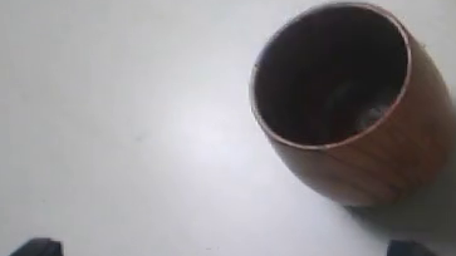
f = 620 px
How about the wooden cup located at (352, 103), does it exceed 20 centimetres across? (yes/no) -> No.
What is the distance between the camera and the wooden cup located at (352, 103) in cm? Round it. Spell it out. -> Thirty centimetres.
